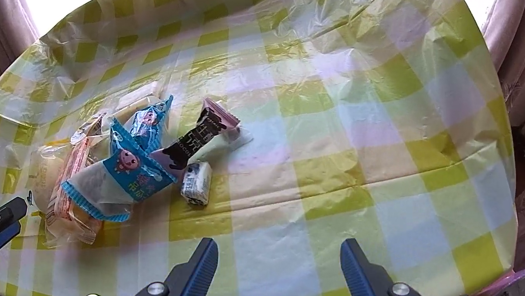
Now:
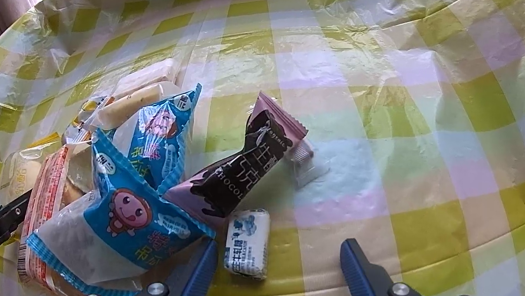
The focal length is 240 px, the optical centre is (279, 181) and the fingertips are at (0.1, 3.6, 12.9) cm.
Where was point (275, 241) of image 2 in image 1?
[214, 182]
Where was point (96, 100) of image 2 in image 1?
[98, 116]
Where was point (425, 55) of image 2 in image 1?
[343, 53]
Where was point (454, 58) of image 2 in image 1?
[369, 50]
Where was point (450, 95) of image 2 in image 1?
[360, 79]
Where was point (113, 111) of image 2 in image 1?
[119, 115]
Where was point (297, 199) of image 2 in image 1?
[230, 157]
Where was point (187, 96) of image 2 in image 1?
[164, 103]
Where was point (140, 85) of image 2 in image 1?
[135, 100]
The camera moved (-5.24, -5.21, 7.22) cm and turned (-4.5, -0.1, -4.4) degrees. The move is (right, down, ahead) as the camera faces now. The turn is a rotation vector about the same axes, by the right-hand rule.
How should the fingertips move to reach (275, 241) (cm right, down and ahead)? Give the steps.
Match in image 1: (214, 182)
Lens distortion: small
Without the rotation = (214, 182) rotated by (4.5, 0.1, 4.4) degrees = (215, 158)
Shift in y = 158 - 241 = -83 px
Pixels from centre = 158 - 181 = -23 px
Depth = (focal length × move down - pixels from centre × move ahead) / shift = (240 × (-5.21) - (-23) × 7.22) / (-83) = (-1250.4 - (-166.06)) / (-83) = -1084.34 / (-83) = 13.1 cm
Right of the camera = (x - centre x) × depth / focal length = (275 - 279) × 13.1 / 240 = -0.2 cm
Down from the camera = (y - centre y) × depth / focal length = (241 - 181) × 13.1 / 240 = 3.3 cm
From the fingertips = (right, down, depth) - fingertips = (-0.2, 3.3, 13.1) - (0.1, 3.6, 12.9) = (-0.3, -0.3, 0.2) cm
Between the fingers? yes
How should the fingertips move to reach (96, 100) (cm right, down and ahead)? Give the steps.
Match in image 1: (98, 116)
Lens distortion: too large to triangulate
Estimated depth ≈ 15.6 cm
Right of the camera ≈ -16.2 cm
Down from the camera ≈ -7.1 cm
From the fingertips = (right, down, depth) - fingertips = (-16.2, -7.1, 15.6) - (0.1, 3.6, 12.9) = (-16.3, -10.7, 2.7) cm
Between the fingers? no
